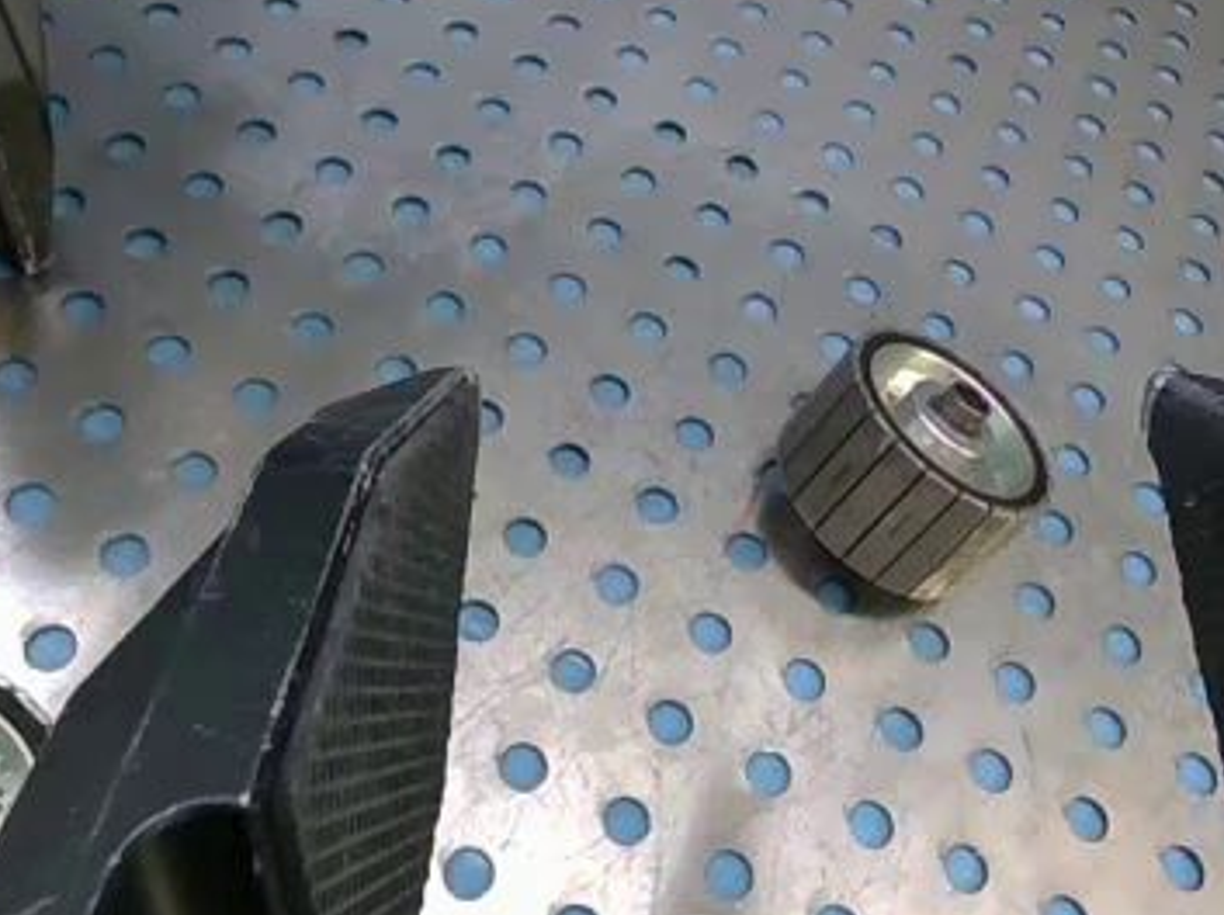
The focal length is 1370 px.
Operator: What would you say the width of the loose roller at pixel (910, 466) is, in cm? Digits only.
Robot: 3.3
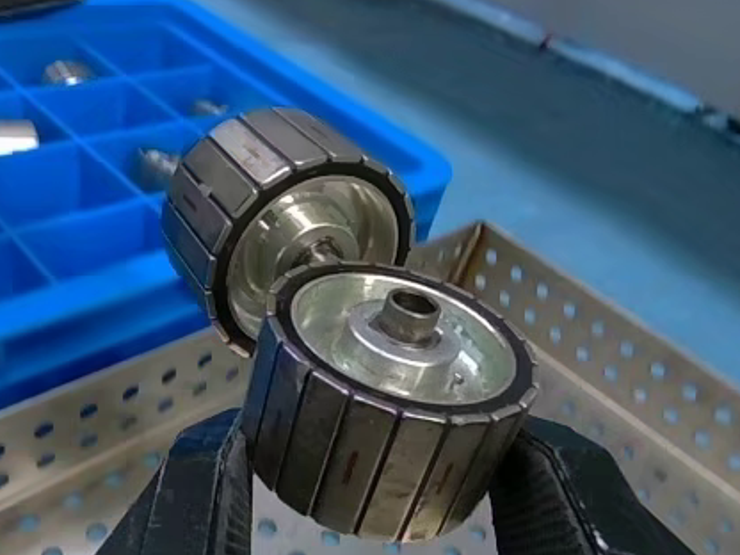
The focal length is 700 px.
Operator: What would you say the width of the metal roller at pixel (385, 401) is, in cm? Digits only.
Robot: 3.2
